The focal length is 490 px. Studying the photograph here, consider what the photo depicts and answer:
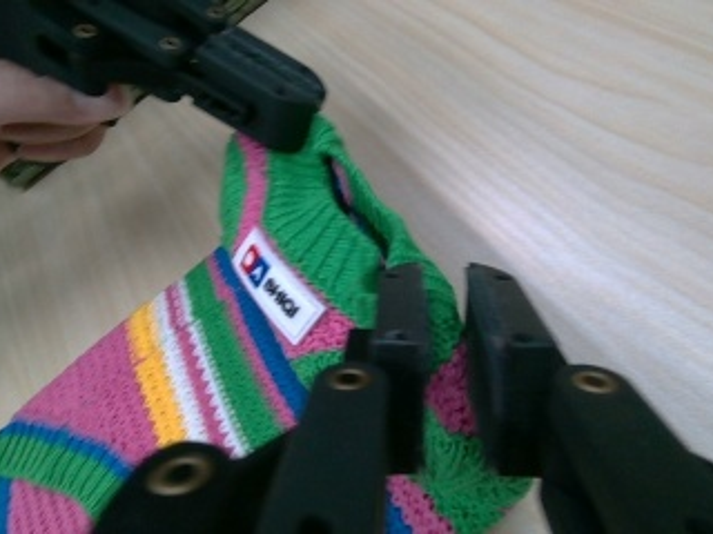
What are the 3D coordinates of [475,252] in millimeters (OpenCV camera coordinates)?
(47, -6, 186)

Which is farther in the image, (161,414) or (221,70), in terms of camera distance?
(161,414)

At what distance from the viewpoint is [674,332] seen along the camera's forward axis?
145 mm

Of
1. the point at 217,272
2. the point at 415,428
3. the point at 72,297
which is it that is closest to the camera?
the point at 415,428

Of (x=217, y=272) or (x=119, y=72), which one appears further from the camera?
(x=217, y=272)

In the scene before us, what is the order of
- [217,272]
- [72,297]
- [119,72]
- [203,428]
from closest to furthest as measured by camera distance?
1. [119,72]
2. [203,428]
3. [217,272]
4. [72,297]

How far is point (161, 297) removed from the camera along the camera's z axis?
235 mm

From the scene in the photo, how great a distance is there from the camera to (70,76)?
0.160 metres

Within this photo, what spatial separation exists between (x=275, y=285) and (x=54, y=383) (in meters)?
0.162

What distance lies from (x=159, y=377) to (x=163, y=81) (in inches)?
4.70

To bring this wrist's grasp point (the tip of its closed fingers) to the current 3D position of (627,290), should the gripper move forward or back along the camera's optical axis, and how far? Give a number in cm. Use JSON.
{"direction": "forward", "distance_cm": 4.5}

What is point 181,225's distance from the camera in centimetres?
26.1

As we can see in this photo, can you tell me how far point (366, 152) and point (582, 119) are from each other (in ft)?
0.318

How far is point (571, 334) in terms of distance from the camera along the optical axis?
6.19 inches

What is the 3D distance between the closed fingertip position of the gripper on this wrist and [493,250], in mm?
81

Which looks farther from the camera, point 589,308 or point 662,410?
point 589,308

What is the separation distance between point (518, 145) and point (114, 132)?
267mm

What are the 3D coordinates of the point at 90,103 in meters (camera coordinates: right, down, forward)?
(-0.091, -0.056, 0.172)

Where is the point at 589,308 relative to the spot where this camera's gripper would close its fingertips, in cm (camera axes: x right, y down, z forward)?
(6.2, 0.8, 4.8)

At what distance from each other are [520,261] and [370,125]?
0.351 ft

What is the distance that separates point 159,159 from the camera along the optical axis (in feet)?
0.974

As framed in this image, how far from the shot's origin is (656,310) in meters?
0.150

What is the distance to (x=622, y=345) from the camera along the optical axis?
0.490 ft

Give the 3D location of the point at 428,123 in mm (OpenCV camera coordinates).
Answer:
(34, -68, 226)

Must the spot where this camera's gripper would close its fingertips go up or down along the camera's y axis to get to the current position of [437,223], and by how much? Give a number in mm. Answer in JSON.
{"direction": "up", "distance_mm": 24}

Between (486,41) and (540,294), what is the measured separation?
0.140 meters

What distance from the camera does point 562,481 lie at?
6.1 cm
